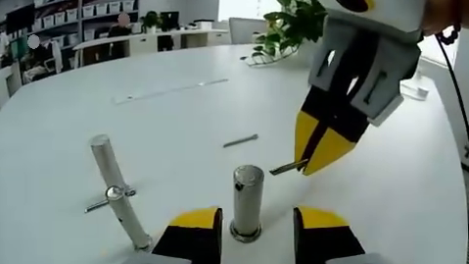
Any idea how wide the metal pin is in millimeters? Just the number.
18
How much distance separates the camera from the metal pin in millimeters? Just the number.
124
